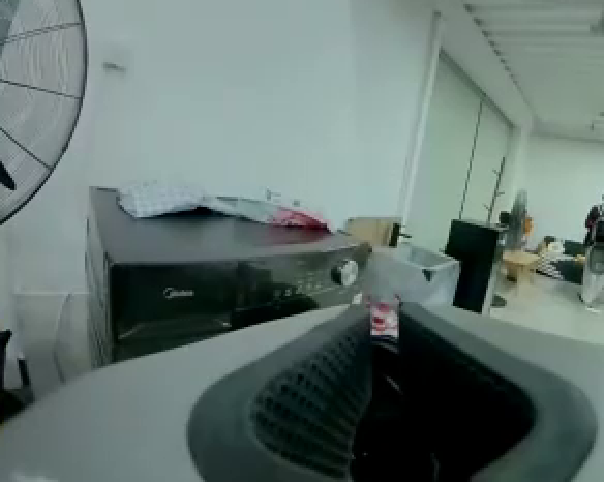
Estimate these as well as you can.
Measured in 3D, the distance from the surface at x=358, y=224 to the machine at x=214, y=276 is 4.8 ft.
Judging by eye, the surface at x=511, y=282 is 12.8 ft from the camera.
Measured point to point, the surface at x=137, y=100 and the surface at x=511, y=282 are 15.4 ft apart.
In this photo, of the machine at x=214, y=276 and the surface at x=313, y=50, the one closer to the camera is the machine at x=214, y=276.
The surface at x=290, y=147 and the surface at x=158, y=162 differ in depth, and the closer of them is the surface at x=158, y=162.
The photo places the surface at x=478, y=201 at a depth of 12.4 ft.
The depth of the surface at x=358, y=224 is 6.3 ft.
